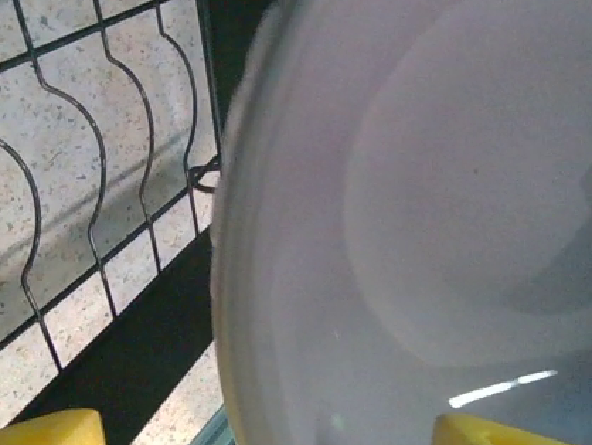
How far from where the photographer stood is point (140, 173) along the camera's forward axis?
0.283 metres

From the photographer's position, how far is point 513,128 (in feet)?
0.380

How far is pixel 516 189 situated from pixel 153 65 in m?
0.209

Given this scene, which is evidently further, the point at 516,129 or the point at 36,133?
the point at 36,133

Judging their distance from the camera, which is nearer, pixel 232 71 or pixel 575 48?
pixel 575 48

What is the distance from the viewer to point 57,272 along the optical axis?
24.4cm

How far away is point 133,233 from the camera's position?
28.5 cm

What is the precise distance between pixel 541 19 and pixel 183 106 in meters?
0.227

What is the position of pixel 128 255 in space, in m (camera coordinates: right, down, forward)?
(-0.089, 0.018, 0.286)

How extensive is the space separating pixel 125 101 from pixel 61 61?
0.137ft

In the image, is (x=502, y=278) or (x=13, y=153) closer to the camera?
(x=502, y=278)

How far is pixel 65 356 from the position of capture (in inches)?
10.19

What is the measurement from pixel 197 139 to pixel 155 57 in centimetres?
5.9

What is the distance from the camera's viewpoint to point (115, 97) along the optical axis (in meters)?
0.256

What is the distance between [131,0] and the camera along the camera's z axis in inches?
10.00

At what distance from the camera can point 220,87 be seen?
283 millimetres

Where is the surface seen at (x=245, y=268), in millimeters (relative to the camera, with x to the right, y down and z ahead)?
(-6, 6, 69)

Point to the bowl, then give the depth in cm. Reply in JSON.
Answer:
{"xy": [485, 182], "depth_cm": 11.8}
